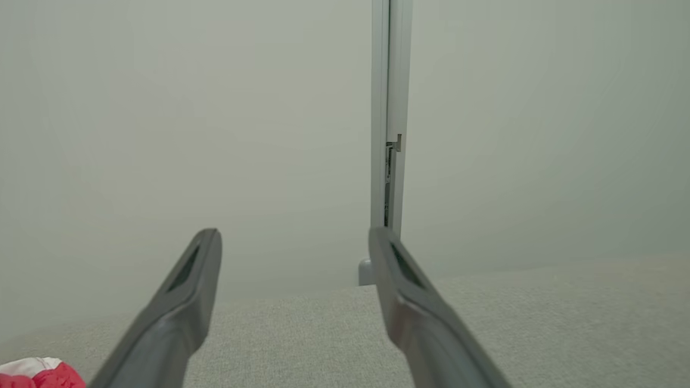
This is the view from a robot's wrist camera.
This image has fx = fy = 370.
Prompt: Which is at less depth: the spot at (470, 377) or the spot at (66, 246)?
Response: The spot at (470, 377).

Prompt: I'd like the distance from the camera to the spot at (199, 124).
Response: Around 65.0 cm.

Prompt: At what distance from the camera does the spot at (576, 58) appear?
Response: Around 75.6 cm.

